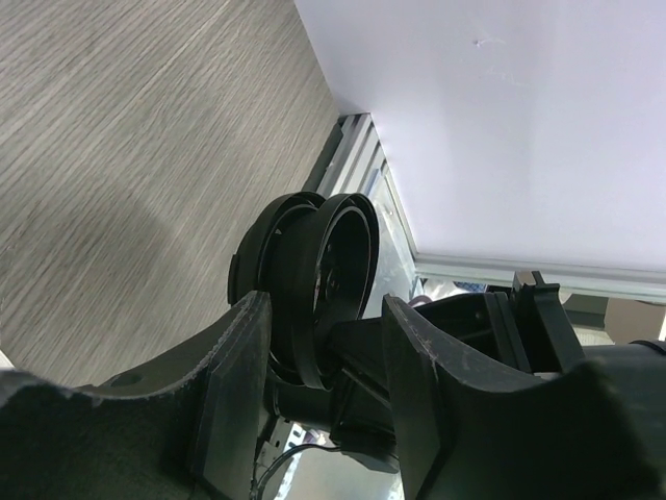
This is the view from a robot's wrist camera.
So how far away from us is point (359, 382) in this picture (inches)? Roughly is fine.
Its depth is about 8 in.
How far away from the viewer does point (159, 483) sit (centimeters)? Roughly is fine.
I'd say 6 cm.
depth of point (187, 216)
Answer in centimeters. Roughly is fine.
Close to 26 cm.
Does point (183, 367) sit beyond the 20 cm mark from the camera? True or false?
false
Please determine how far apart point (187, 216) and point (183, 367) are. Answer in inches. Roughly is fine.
Just about 8 in.
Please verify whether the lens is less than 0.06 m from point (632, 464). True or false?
true
